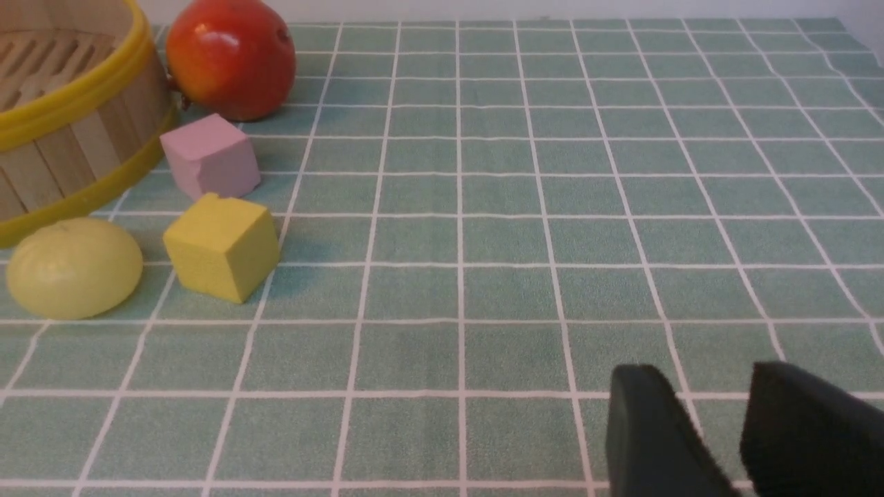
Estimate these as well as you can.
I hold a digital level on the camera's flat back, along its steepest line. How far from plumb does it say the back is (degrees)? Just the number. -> 43
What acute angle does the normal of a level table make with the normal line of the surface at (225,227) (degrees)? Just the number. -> 1
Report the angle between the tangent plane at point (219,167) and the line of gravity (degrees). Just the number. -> 4
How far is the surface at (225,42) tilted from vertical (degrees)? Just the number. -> 29
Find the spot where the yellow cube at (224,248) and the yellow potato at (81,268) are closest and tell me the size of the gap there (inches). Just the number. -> 0.6
